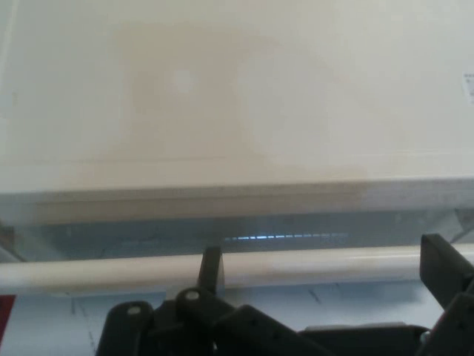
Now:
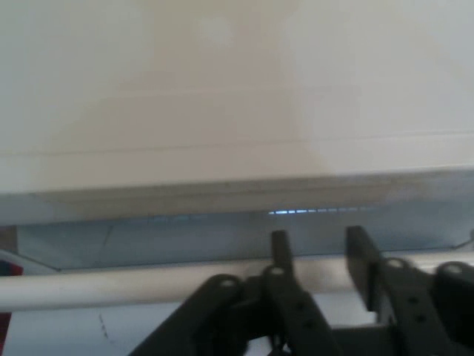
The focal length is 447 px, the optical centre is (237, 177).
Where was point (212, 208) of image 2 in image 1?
[205, 211]
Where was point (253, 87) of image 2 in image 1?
[240, 113]
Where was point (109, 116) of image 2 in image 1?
[125, 133]
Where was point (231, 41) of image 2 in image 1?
[223, 78]
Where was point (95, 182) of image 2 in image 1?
[112, 184]
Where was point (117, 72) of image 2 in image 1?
[132, 99]
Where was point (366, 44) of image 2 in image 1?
[328, 84]
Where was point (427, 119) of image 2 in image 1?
[376, 142]
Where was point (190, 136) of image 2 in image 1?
[190, 150]
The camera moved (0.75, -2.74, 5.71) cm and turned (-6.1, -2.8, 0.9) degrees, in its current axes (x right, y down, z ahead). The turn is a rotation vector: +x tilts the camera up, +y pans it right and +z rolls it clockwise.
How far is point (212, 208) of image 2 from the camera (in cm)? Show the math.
In image 1: (205, 211)
Lens distortion: small
Corrected for the turn = (205, 211) rotated by (6.1, 2.8, -0.9) degrees = (227, 164)
Shift in y = 164 - 208 = -44 px
Pixels from centre = 164 - 177 = -13 px
Depth = (focal length * move down - pixels from centre * move ahead) / shift = (447 * (-2.74) - (-13) * 5.71) / (-44) = (-1224.78 - (-74.23)) / (-44) = -1150.55 / (-44) = 26.1 cm
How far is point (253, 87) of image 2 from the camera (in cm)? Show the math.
In image 1: (240, 113)
Lens distortion: small
Corrected for the turn = (240, 113) rotated by (6.1, 2.8, -0.9) degrees = (261, 63)
Shift in y = 63 - 87 = -24 px
Pixels from centre = 63 - 177 = -114 px
Depth = (focal length * move down - pixels from centre * move ahead) / shift = (447 * (-2.74) - (-114) * 5.71) / (-24) = (-1224.78 - (-650.94)) / (-24) = -573.84 / (-24) = 23.9 cm
